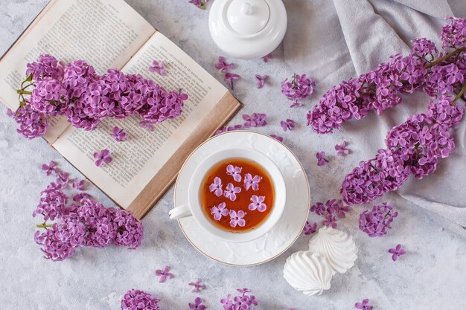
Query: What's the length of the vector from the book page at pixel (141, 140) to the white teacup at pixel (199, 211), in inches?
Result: Around 4.9in.
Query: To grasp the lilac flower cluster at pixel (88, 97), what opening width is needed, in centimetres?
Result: About 6.8cm.
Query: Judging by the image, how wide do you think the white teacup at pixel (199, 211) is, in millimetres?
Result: Close to 97mm.
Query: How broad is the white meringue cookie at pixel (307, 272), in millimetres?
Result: I'd put it at 53mm.
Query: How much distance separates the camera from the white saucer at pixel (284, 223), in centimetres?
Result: It's about 82.0cm away.
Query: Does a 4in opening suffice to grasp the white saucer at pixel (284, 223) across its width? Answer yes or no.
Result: no
